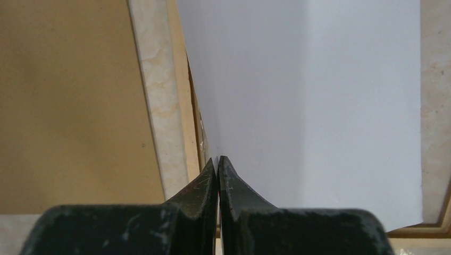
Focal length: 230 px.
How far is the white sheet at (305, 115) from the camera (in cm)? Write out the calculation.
Actual span ~ 24.2 cm
Endpoints: (201, 115), (419, 115)
Span in pixels = 419 - 201 = 218 px
Distance = focal length * actual span / span in pixels = 230 * 24.2 / 218 = 25.5 cm
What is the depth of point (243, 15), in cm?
22.7
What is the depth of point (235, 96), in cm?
25.2
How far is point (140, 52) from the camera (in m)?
0.25
